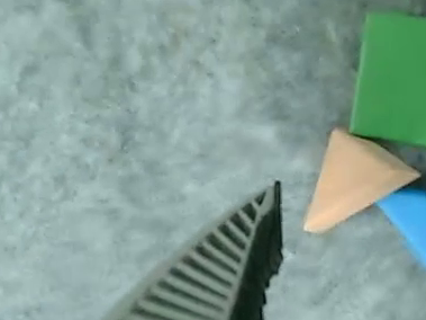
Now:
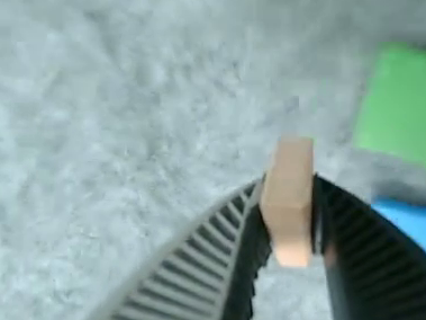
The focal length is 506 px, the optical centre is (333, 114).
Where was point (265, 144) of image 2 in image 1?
[249, 132]
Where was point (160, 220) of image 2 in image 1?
[134, 221]
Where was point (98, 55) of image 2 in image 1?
[72, 36]
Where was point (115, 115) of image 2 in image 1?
[88, 102]
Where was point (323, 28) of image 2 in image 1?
out of view
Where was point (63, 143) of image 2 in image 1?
[36, 135]
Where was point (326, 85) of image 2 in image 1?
[314, 60]
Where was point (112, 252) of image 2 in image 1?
[86, 262]
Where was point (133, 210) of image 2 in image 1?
[104, 209]
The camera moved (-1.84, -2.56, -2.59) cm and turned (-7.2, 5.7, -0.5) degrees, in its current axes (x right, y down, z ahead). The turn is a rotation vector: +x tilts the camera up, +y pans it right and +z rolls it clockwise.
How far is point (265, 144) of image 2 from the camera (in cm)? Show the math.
Match in image 1: (249, 132)
Lens distortion: small
With the camera's turn undone = (249, 132) rotated by (7.2, -5.7, 0.5) degrees = (196, 67)
Disparity in y = 67 − 144 = -77 px
Pixels from centre = 67 − 114 = -47 px
Depth = (focal length × move down − pixels from centre × move ahead) / disparity = (506 × (-2.56) − (-47) × (-2.59)) / (-77) = (-1295.36 − 121.73) / (-77) = -1417.09 / (-77) = 18.4 cm
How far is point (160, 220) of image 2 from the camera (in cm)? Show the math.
Match in image 1: (134, 221)
Lens distortion: small
With the camera's turn undone = (134, 221) rotated by (7.2, -5.7, 0.5) degrees = (77, 157)
Disparity in x = 77 − 160 = -83 px
Pixels from centre = 77 − 333 = -256 px
Depth = (focal length × move right − pixels from centre × move ahead) / disparity = (506 × (-1.84) − (-256) × (-2.59)) / (-83) = (-931.04 − 663.04) / (-83) = -1594.08 / (-83) = 19.2 cm
